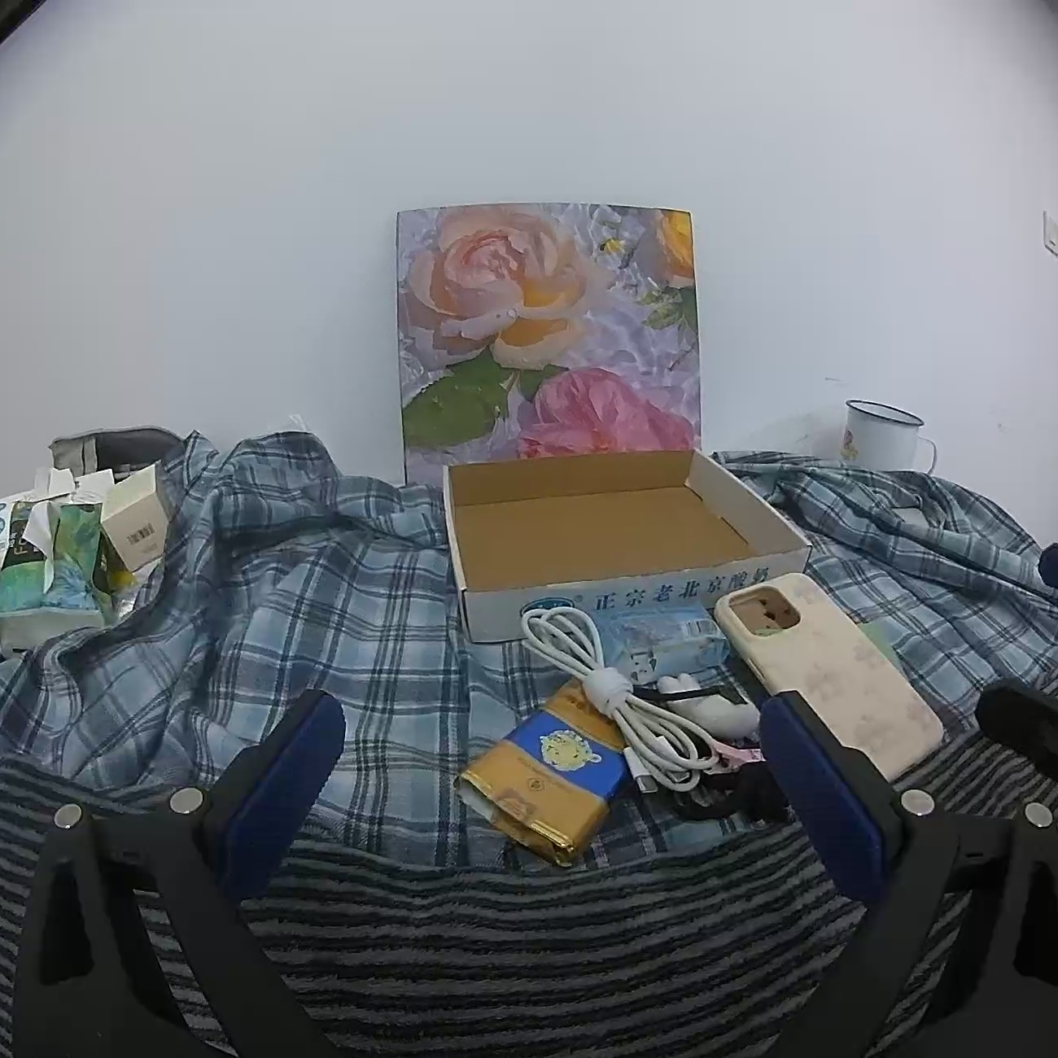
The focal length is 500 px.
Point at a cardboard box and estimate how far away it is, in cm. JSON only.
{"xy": [609, 531], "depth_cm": 40.2}
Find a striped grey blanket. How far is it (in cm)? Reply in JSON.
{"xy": [677, 953], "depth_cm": 11.8}
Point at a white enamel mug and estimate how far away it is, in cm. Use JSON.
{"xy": [880, 435], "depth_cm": 47.6}
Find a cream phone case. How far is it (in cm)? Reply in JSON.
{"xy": [799, 644], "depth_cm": 24.1}
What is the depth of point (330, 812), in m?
0.179
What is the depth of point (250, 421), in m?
0.462
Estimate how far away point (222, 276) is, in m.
0.381
